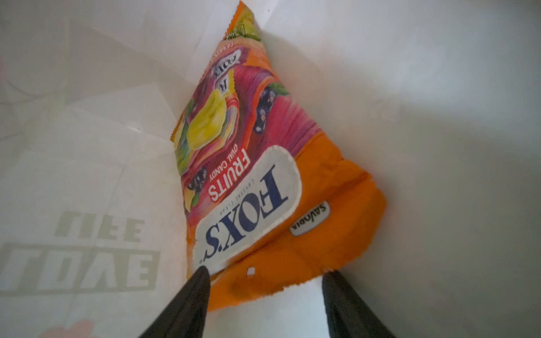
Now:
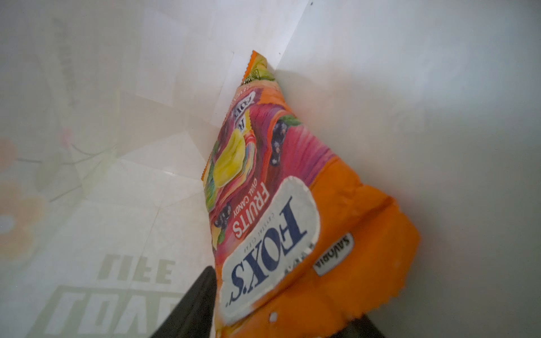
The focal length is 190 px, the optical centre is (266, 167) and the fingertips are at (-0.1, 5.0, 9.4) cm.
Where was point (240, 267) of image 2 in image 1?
[215, 228]
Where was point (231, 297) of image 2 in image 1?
[206, 255]
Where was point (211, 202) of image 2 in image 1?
[184, 164]
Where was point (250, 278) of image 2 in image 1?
[226, 238]
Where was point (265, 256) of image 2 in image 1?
[242, 218]
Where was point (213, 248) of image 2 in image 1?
[186, 209]
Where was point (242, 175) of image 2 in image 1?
[221, 139]
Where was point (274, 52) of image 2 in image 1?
[262, 8]
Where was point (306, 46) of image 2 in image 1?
[297, 11]
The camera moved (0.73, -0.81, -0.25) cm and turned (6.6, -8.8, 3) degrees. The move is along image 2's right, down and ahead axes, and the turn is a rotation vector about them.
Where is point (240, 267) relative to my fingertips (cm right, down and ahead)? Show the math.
In image 1: (215, 228)
Lens distortion: small, but non-square pixels can throw off triangulation
Depth by eye ≈ 9.0 cm
Right of the camera ≈ -1.2 cm
Down from the camera ≈ 4.4 cm
From the fingertips = (right, down, depth) - fingertips = (-1.2, 4.4, 9.0) - (-0.1, 5.0, 9.4) = (-1.1, -0.6, -0.4) cm
If I closed now, would that point be between the fingertips? yes
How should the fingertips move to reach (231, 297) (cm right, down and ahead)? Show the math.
In image 1: (206, 255)
Lens distortion: small, but non-square pixels can throw off triangulation
Depth by eye ≈ 8.7 cm
Right of the camera ≈ -1.6 cm
Down from the camera ≈ 5.6 cm
From the fingertips = (right, down, depth) - fingertips = (-1.6, 5.6, 8.7) - (-0.1, 5.0, 9.4) = (-1.5, 0.6, -0.7) cm
If I closed now, would that point be between the fingertips? yes
